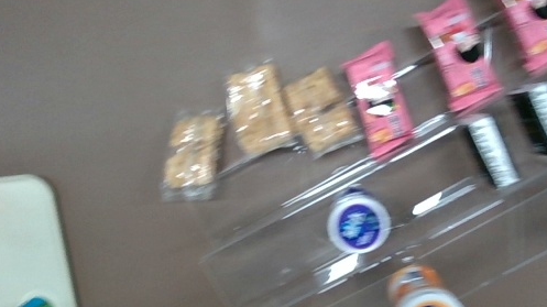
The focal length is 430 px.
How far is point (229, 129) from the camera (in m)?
0.56
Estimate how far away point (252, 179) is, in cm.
57.5
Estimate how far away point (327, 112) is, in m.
0.52
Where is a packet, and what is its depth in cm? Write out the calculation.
Pixel: (449, 28)
Edge pixels: (438, 6), (479, 106)
Apparent size = √((479 − 438)² + (106 − 6)²) = 108 px
True size ≈ 12.4 cm
Depth = focal length × true size ÷ apparent size = 430 × 12.4 ÷ 108 = 49.4 cm
